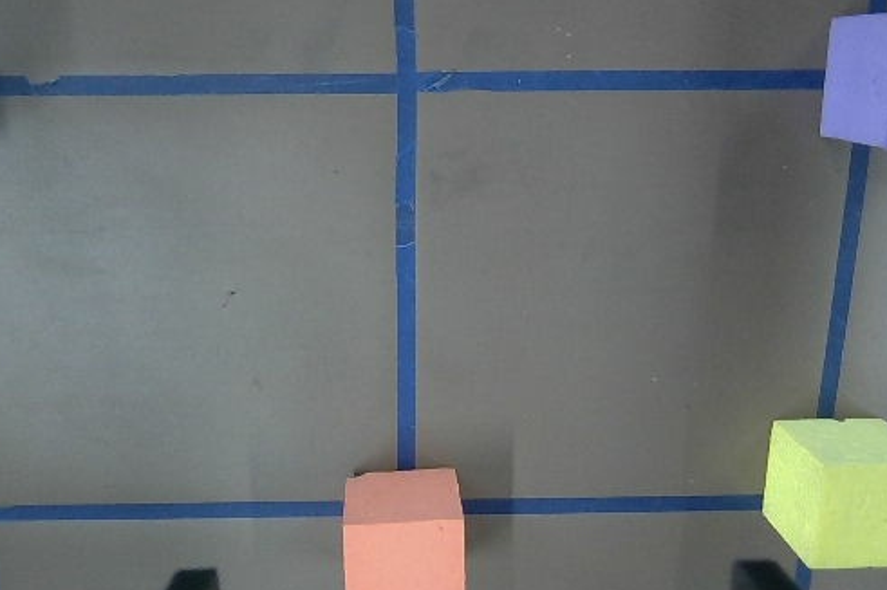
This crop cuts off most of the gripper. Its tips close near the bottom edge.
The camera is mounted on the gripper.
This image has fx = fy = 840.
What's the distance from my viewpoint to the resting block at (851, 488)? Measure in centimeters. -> Somewhere near 41.9 cm.
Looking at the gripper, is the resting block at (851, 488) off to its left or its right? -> Right, no doubt.
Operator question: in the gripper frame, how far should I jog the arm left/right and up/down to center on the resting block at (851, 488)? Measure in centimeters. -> You'd move 20.8 cm right and 7.1 cm down.
